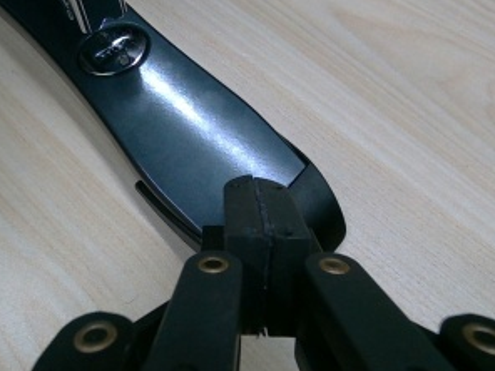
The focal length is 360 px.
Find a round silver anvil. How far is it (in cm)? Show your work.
Pixel: (114, 50)
Endpoints: (81, 61), (146, 39)
Apparent span = sqrt((146 - 81)^2 + (61 - 39)^2) = 69 px
Actual span ≈ 2.6 cm
Depth = focal length * actual span / apparent span = 360 * 2.6 / 69 = 13.6 cm
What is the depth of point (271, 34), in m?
0.166
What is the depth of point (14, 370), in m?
0.109
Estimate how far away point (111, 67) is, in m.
0.135
